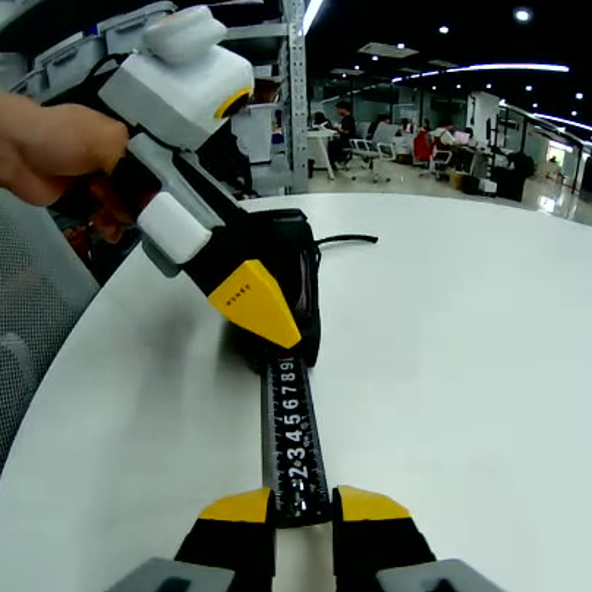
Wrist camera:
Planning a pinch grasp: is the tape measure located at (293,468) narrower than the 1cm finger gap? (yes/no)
No.
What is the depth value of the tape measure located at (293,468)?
125mm.
